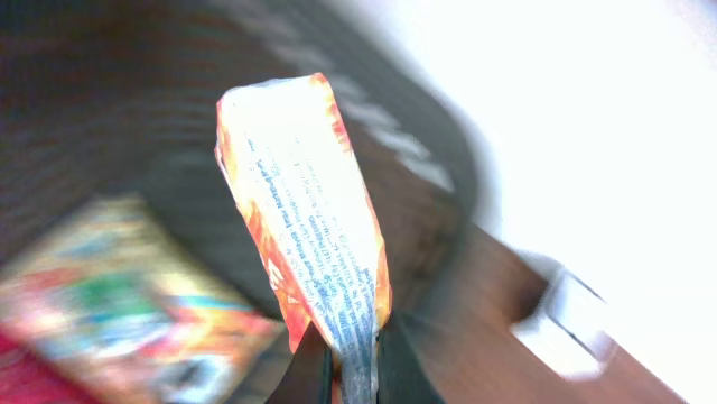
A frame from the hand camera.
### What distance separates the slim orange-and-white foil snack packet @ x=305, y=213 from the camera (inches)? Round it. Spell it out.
three inches

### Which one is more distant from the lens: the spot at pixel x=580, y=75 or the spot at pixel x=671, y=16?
the spot at pixel x=580, y=75

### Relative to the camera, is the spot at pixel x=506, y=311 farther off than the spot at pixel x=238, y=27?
yes

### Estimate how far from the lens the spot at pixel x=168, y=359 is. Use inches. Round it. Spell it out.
thirteen inches

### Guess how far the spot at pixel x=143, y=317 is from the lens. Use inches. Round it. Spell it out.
thirteen inches

